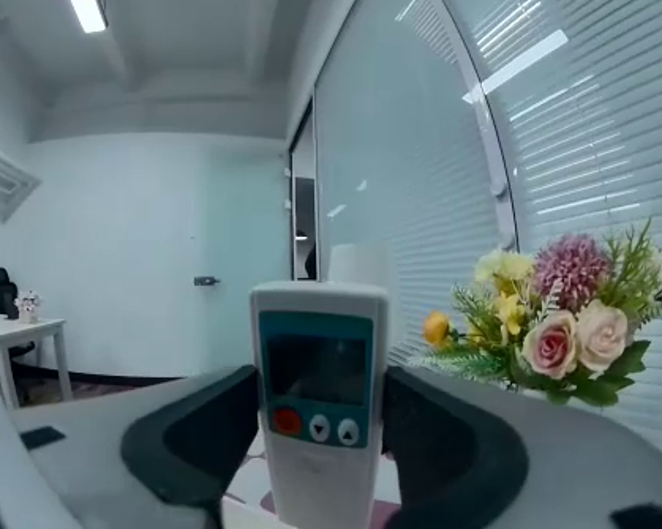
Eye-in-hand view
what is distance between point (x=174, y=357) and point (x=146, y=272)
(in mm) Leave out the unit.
823

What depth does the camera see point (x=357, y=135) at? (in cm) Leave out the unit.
92.8

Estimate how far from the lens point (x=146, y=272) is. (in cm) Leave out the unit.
183.4

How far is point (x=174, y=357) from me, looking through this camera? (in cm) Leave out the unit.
188.4

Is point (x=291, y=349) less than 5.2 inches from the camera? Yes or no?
yes

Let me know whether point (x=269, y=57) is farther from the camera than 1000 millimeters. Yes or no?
yes

